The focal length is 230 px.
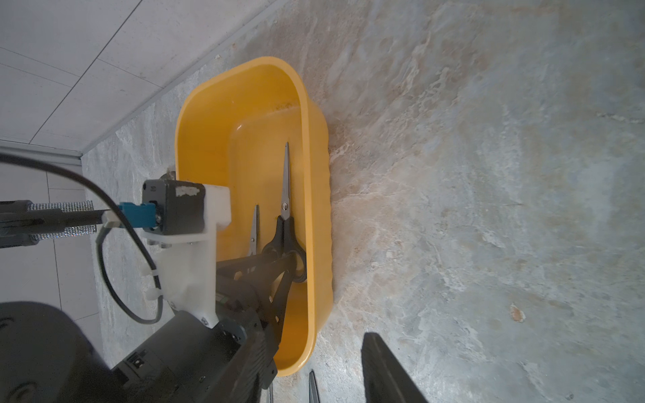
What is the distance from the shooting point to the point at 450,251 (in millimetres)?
183

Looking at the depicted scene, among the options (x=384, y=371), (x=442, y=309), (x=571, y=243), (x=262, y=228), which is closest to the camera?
(x=384, y=371)

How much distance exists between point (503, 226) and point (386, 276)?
95mm

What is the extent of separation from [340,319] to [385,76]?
8.71 inches

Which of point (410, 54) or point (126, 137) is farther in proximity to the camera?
point (126, 137)

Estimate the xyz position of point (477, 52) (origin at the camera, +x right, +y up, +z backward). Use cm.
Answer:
(12.2, 11.1, -16.7)

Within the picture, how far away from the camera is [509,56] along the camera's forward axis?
0.159m

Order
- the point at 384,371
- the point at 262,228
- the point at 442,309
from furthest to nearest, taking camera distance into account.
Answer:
1. the point at 262,228
2. the point at 442,309
3. the point at 384,371

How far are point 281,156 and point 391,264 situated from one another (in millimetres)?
157

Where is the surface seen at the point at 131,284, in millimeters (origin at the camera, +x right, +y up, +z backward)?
(-380, -139, -474)

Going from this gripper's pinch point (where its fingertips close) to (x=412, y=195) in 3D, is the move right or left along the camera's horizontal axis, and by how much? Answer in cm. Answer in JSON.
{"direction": "right", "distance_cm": 8.5}

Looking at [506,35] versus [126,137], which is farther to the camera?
[126,137]

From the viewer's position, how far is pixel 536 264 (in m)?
0.158

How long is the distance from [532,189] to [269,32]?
29.0 cm

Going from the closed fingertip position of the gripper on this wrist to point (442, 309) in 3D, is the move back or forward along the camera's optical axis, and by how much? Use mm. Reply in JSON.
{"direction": "forward", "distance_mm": 93}

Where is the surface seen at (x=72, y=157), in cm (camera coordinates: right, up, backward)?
(-62.9, 13.7, -59.1)

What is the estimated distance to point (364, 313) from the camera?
0.728 ft

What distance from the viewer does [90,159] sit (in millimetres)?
546

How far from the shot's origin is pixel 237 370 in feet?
0.231

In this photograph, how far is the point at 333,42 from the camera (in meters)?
0.223

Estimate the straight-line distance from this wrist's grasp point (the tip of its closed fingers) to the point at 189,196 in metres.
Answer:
0.124

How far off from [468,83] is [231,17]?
284mm

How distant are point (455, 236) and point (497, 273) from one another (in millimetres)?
36

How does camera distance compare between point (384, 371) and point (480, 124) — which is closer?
point (384, 371)

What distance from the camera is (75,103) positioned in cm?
41.6

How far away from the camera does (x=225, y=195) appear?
183 mm

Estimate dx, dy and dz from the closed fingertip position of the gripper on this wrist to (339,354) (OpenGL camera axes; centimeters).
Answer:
(2.7, -8.7, -14.2)
